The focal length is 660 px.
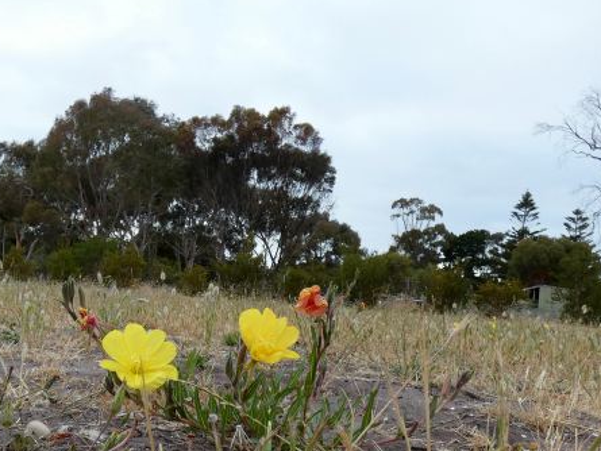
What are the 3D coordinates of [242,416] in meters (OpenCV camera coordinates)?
(-0.14, 0.47, 1.59)

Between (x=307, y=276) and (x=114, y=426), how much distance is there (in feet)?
35.5

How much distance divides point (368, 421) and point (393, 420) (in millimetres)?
572

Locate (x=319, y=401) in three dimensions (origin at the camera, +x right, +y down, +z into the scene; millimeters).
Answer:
(61, 576, 2136)

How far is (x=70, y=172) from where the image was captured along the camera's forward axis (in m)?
26.8

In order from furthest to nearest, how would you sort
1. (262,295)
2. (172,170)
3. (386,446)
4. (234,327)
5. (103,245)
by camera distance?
(172,170), (103,245), (262,295), (234,327), (386,446)

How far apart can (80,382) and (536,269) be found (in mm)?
32863

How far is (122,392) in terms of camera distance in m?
1.12

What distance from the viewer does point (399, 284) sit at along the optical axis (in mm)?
13716

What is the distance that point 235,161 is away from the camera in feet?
87.4

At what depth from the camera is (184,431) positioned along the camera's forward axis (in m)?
1.72

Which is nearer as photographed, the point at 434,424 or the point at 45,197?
the point at 434,424

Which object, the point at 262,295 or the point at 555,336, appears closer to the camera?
the point at 555,336

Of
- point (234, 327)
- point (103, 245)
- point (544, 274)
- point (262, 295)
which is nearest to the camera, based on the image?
point (234, 327)

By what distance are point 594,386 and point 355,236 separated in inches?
1091

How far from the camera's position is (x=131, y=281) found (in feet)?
38.0

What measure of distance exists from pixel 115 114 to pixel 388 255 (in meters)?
16.9

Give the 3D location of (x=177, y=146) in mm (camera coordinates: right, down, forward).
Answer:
(-5028, -3208, 27033)

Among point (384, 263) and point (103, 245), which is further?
point (103, 245)

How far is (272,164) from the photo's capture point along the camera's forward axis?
26.7m

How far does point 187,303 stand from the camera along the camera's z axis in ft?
19.7

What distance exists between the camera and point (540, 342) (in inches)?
160

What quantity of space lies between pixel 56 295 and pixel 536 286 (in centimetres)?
2403
